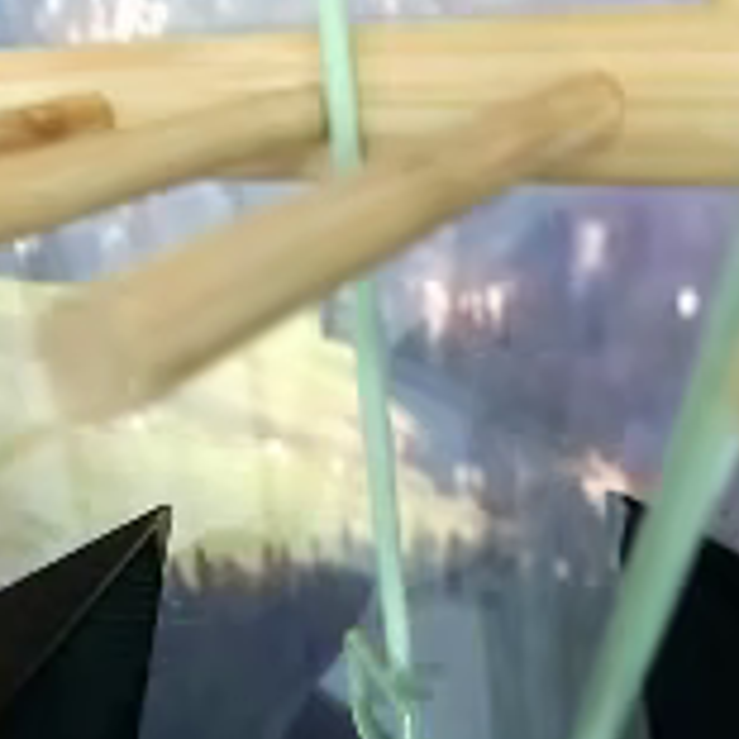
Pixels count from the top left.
Of the spot at (588,350) and the spot at (331,441), the one sitting further away is the spot at (331,441).
Measured from the camera, the spot at (517,331) is 16.8 centimeters away.
Looking through the camera, the spot at (407,7) is about 16.1 centimeters away.
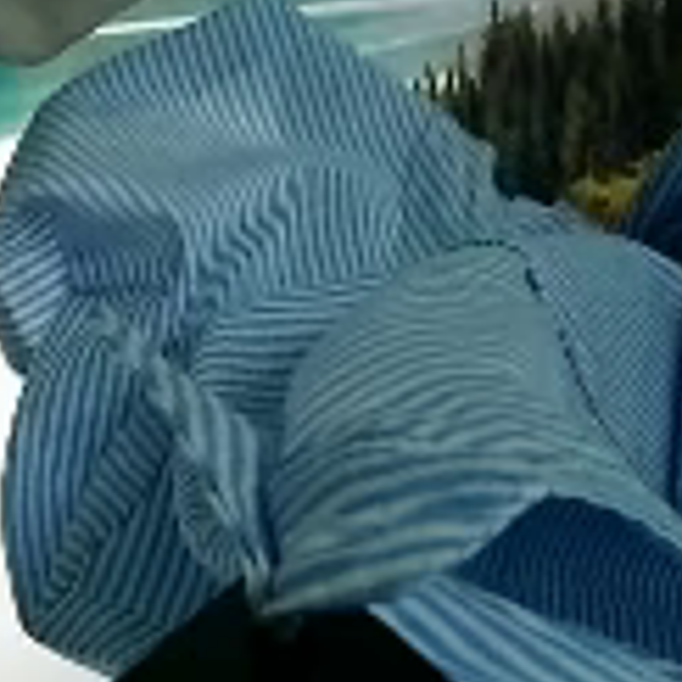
Of the spot at (2,640) and the spot at (494,8), the one sitting further away is the spot at (494,8).
Measured from the camera, the spot at (399,47) is 47.0 centimeters away.
Looking through the camera, the spot at (483,25) is about 48.4 centimeters away.
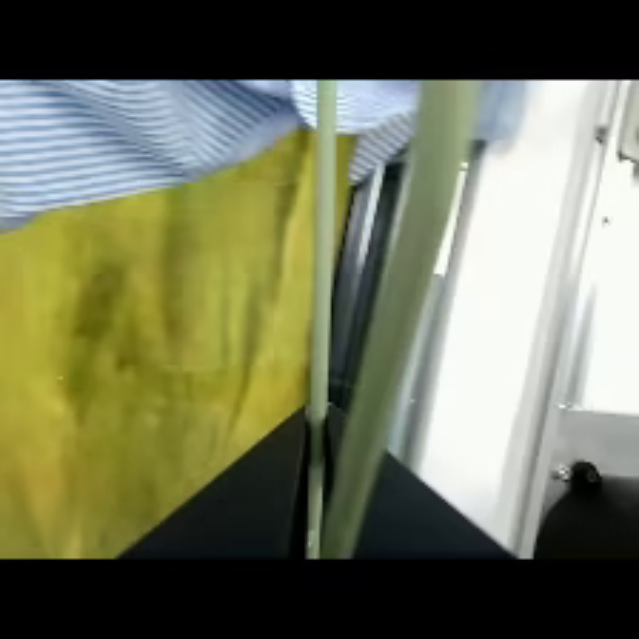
Of the spot at (506,392) and the spot at (38,358), the one sitting further away is the spot at (506,392).
Measured from the camera, the spot at (494,514) is 41.9 centimeters away.
Looking through the camera, the spot at (263,104) is about 32.5 centimeters away.
